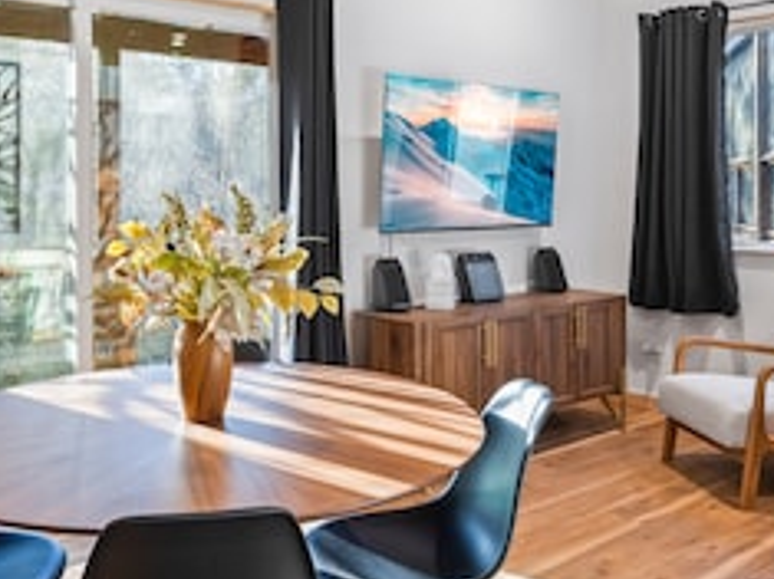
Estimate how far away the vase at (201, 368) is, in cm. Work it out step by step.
Edge pixels: (207, 327), (195, 425)
Actual size ≈ 22.6 cm
Size in the image = √((207 - 195)² + (425 - 327)²) = 99 px
Focal length ≈ 950 px
Distance from the camera = focal length · actual size / size in the image = 950 · 22.6 / 99 = 216.9 cm
